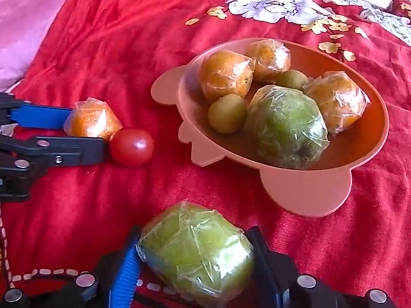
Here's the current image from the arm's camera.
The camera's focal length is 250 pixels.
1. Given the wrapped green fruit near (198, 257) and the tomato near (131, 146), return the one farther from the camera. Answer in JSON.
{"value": "tomato"}
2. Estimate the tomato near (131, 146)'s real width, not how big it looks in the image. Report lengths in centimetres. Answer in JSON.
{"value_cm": 3.0}
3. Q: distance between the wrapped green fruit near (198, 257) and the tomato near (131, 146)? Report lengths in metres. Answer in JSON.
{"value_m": 0.088}
